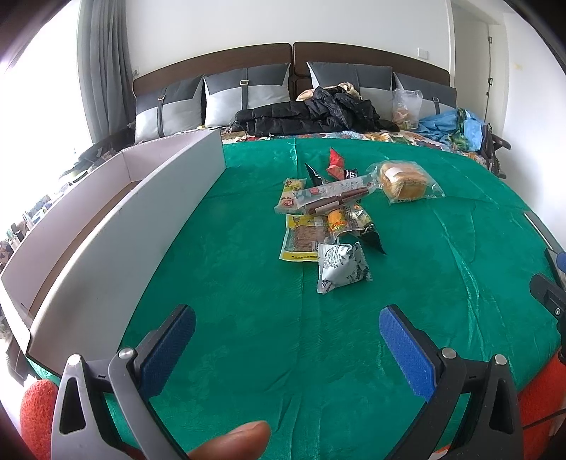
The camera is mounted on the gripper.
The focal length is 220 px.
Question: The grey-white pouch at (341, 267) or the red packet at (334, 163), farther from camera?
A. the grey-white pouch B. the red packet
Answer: B. the red packet

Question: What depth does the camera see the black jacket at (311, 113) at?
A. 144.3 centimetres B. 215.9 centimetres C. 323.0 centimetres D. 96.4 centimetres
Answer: D. 96.4 centimetres

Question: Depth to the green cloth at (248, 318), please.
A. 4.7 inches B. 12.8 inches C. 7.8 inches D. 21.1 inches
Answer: C. 7.8 inches

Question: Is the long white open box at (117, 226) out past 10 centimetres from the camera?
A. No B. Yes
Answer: B. Yes

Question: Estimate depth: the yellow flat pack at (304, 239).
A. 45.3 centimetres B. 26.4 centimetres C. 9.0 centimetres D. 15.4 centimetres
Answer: B. 26.4 centimetres

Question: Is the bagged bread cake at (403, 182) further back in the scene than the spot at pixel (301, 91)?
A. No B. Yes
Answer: A. No

